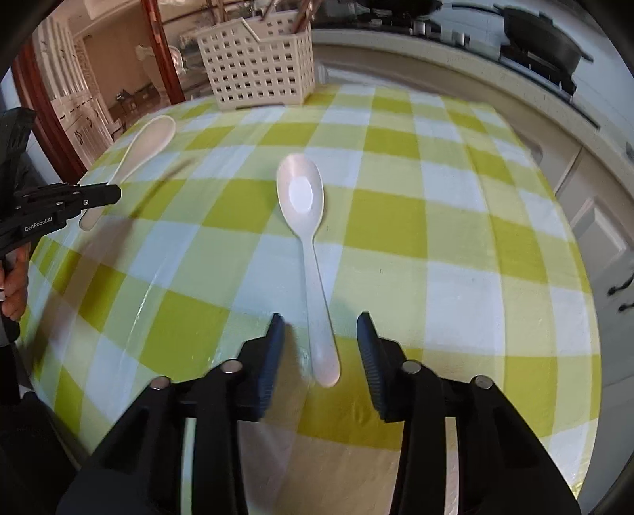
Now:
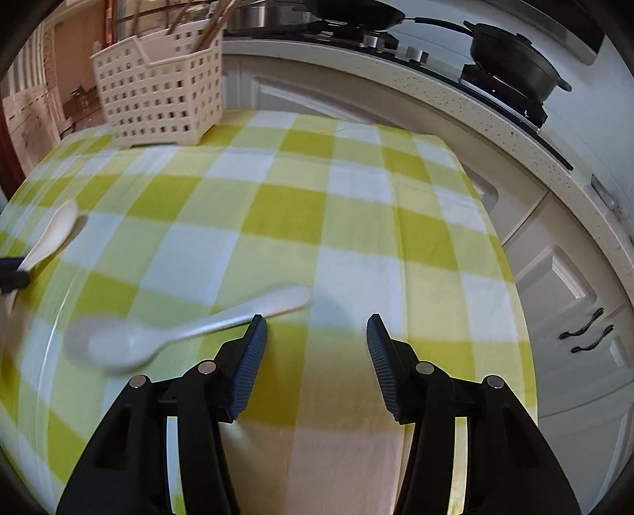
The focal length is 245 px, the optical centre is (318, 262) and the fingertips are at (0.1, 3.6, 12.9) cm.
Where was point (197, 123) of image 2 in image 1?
[302, 88]
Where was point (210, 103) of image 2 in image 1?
[308, 75]
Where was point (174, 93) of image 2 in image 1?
[283, 64]
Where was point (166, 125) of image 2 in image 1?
[274, 89]
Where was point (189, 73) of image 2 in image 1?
[296, 49]
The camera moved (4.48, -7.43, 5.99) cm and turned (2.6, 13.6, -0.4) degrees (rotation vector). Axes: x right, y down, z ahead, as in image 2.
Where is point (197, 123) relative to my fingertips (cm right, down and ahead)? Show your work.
Match in image 1: (302, 88)
Lens distortion: too large to triangulate
Depth ≈ 20.7 cm
Right of the camera ≈ -13.0 cm
Down from the camera ≈ -14.9 cm
Offset = (right, down, depth) − fingertips = (-13.0, -14.9, 20.7) − (0.1, 3.6, 12.9) = (-13.1, -18.5, 7.8) cm
Between the fingers? no
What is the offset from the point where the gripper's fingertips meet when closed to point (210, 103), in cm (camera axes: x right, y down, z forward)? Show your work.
Match in image 1: (308, 75)
Lens distortion: too large to triangulate
Depth ≈ 21.7 cm
Right of the camera ≈ -12.4 cm
Down from the camera ≈ -18.3 cm
Offset = (right, down, depth) − fingertips = (-12.4, -18.3, 21.7) − (0.1, 3.6, 12.9) = (-12.5, -21.9, 8.8) cm
Between the fingers? no
